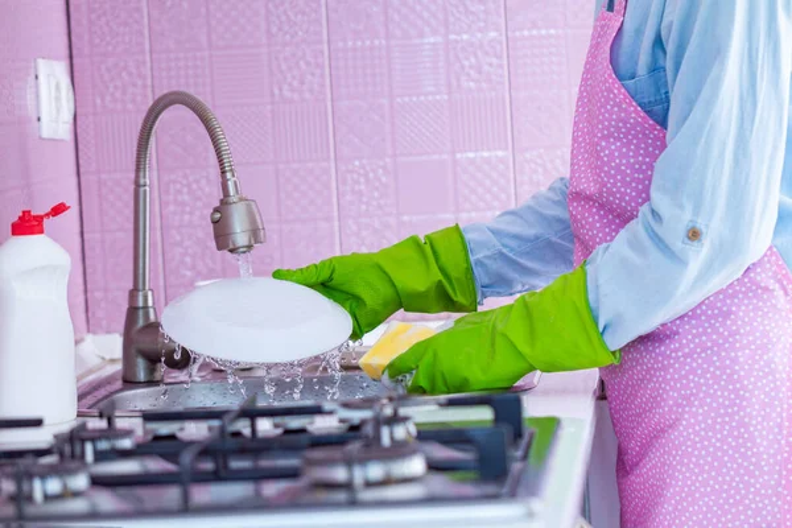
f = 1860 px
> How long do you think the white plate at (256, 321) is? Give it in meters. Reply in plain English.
The true length of the white plate at (256, 321), not its pixel size, is 0.19 m.
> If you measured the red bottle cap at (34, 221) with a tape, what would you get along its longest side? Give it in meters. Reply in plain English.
A ruler laid along the red bottle cap at (34, 221) would read about 0.06 m.
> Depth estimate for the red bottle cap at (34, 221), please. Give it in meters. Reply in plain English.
Seen from the camera, the red bottle cap at (34, 221) lies at a depth of 1.83 m.
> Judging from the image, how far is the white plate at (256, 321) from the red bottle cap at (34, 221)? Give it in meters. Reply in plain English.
The 3D distance between the white plate at (256, 321) and the red bottle cap at (34, 221) comes to 0.24 m.
